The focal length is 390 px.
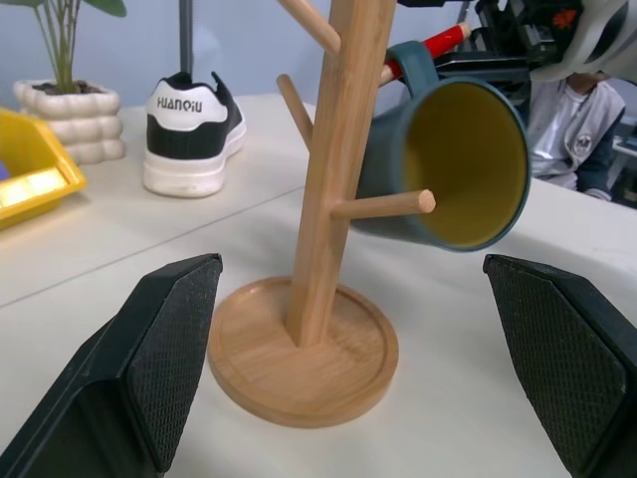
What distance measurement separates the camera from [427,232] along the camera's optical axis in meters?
0.198

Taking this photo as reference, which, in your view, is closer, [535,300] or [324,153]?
[535,300]

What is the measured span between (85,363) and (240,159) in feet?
1.674

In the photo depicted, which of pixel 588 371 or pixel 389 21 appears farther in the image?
pixel 389 21

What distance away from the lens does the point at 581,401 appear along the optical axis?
0.065 m

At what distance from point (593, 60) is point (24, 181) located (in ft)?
1.430

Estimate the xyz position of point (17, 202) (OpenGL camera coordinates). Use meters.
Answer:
(-0.248, 0.032, -0.318)

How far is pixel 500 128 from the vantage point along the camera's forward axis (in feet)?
0.684

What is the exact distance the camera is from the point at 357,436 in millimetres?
217

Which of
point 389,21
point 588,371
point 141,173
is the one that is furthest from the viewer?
point 141,173

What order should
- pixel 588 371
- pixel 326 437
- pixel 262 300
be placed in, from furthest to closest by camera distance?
pixel 262 300 > pixel 326 437 > pixel 588 371

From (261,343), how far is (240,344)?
0.013 metres

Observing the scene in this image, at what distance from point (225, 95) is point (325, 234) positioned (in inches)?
12.31

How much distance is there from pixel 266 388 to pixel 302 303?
54 millimetres

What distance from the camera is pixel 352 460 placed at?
205mm

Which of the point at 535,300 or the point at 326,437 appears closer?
the point at 535,300

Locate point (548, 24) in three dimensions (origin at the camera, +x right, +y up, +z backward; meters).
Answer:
(0.139, 0.132, -0.234)

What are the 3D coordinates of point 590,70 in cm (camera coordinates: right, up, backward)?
(17.7, 11.2, -25.4)

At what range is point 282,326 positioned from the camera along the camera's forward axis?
0.885 feet

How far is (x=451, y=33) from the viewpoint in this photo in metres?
0.223

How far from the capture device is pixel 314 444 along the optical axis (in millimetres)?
209

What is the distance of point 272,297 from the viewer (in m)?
0.292

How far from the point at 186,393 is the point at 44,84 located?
0.534m
